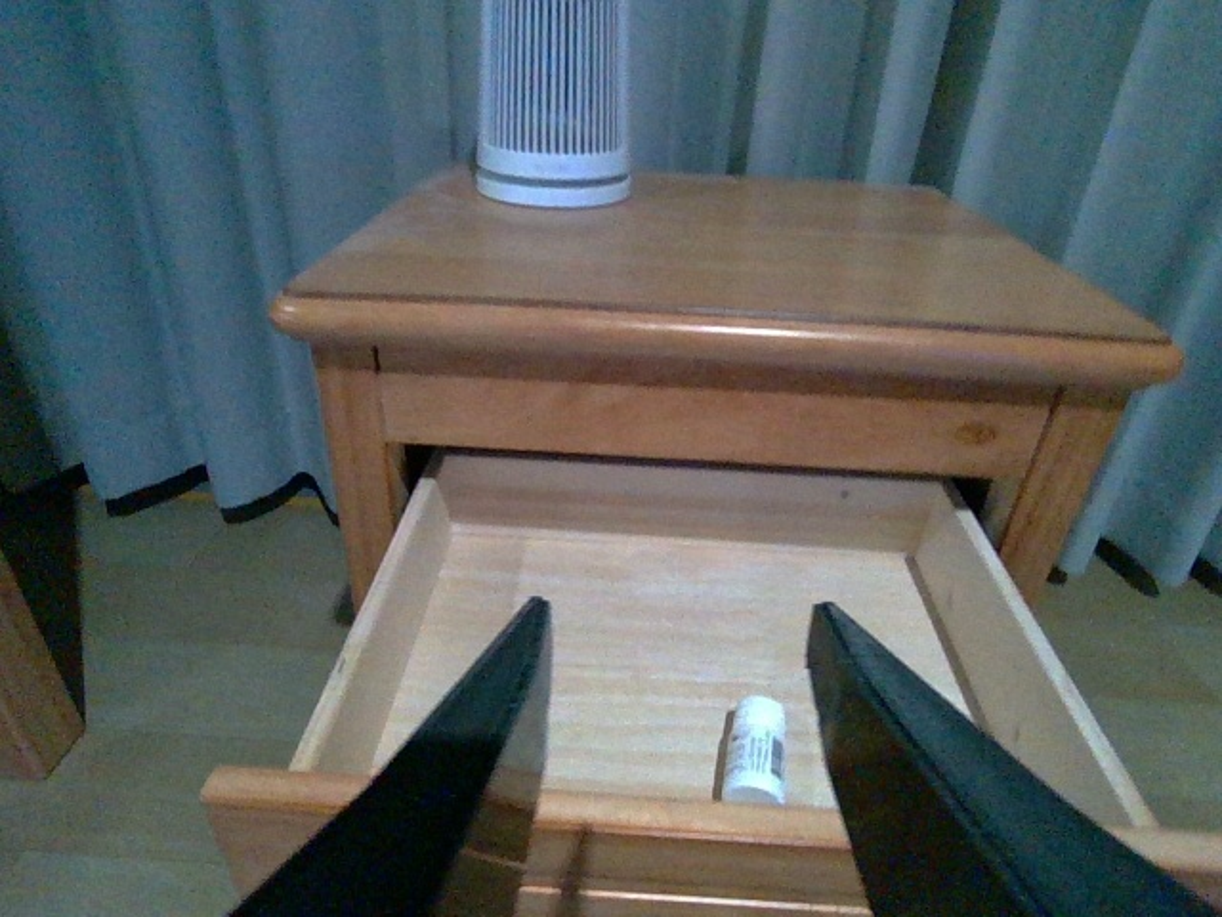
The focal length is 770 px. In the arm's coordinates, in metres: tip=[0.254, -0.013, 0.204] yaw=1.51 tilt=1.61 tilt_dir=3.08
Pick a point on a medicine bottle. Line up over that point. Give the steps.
Medicine bottle: at (758, 747)
Where the gripper would land: below the picture
Gap right in the picture: about 0.063 m
Gap up in the picture: about 0.149 m
Picture right, in the arm's axes = (cos(yaw), sin(yaw)) = (cos(1.51), sin(1.51)) = (0.061, 0.998)
Picture up, in the arm's axes = (-sin(yaw), cos(yaw)) = (-0.998, 0.061)
Move = gap right * picture right + gap up * picture up = 0.063 * (0.061, 0.998) + 0.149 * (-0.998, 0.061) = (-0.145, 0.072) m
New position = tip + move = (0.254, -0.013) + (-0.145, 0.072) = (0.109, 0.059) m
Length of the move = sqrt((-0.145)^2 + 0.072^2) = 0.162 m
Lined up already (within 0.02 m)? 0.162 >= 0.02, so no
